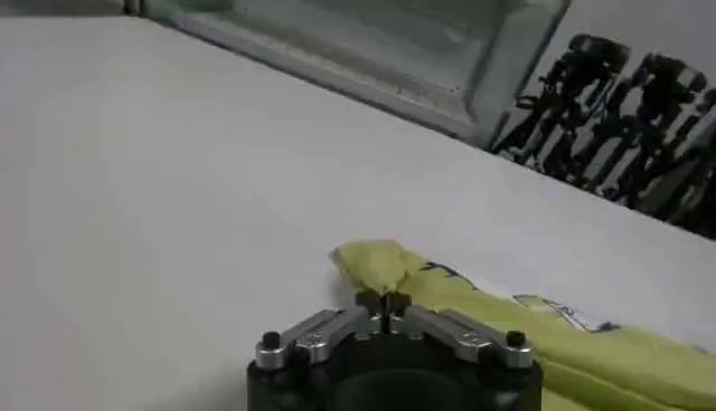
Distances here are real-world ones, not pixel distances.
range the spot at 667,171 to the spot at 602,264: 125 cm.
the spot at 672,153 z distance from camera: 127 cm.
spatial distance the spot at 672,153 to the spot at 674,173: 7 cm.
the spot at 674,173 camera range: 126 cm.
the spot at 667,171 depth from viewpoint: 128 cm.
